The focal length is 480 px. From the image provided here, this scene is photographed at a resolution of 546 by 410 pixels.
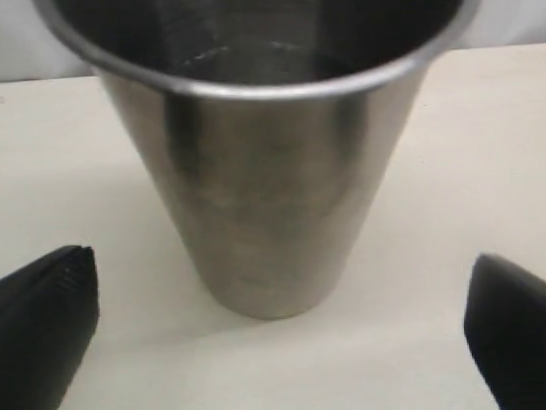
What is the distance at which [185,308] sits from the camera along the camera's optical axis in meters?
0.186

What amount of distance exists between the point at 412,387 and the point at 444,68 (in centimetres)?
17.0

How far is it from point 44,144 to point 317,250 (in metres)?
0.160

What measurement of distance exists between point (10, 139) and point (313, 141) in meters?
0.199

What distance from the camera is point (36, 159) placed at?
0.757 feet

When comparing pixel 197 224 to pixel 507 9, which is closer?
pixel 197 224

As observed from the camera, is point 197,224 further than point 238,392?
No

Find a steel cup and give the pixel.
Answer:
(260, 139)

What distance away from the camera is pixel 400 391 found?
16.5 cm

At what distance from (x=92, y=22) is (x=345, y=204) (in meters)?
0.073

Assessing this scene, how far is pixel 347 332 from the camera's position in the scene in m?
0.177

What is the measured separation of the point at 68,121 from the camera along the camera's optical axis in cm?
24.5

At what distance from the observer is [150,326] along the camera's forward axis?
0.601 feet

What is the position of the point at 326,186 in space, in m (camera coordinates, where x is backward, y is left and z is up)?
(-0.111, -0.012, 0.004)

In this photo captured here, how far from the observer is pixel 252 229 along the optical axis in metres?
0.122

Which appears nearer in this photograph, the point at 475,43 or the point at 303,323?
the point at 303,323

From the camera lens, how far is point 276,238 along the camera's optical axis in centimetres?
12.7

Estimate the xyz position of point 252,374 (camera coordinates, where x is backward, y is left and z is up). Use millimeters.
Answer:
(-171, 7, -58)
